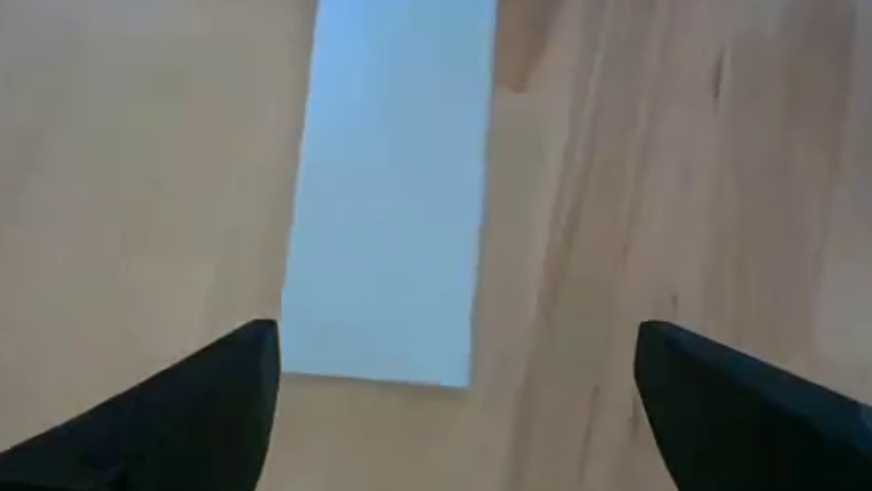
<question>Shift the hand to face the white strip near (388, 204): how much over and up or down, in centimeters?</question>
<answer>left 0.9 cm, then up 0.2 cm</answer>
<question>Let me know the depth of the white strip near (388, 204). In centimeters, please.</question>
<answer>about 18.3 cm</answer>
